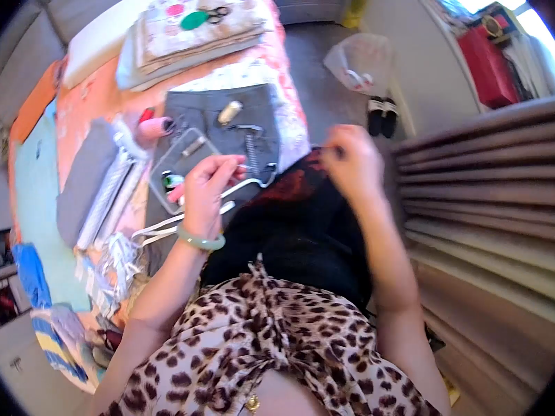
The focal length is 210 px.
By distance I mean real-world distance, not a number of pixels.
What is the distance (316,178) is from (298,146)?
0.12 m

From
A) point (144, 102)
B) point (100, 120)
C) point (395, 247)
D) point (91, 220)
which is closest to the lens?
point (395, 247)

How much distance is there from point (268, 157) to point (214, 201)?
0.754ft

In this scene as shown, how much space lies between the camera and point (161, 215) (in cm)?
45.4

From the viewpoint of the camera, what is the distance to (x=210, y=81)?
1.443 feet

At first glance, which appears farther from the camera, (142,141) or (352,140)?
(142,141)

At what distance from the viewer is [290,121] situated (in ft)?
1.60

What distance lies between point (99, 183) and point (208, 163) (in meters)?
0.36

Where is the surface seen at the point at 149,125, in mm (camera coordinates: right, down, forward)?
(-305, -198, 415)

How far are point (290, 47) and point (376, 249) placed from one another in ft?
4.04

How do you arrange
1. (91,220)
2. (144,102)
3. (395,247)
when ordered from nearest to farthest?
(395,247), (91,220), (144,102)

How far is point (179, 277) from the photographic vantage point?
27.4 centimetres

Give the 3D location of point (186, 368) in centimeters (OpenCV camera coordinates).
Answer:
(-9.3, 16.6, 15.8)

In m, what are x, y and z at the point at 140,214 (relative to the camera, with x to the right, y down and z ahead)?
(-0.367, 0.017, 0.488)

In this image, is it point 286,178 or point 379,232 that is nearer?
point 379,232

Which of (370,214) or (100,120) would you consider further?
(100,120)

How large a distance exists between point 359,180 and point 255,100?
294mm

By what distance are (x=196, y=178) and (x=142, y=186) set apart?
31.9cm

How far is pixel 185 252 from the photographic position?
0.28 m

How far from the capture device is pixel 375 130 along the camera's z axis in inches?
41.67

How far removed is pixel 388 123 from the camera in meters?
1.01

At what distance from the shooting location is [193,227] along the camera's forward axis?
278mm

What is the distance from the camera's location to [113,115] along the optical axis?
0.47m
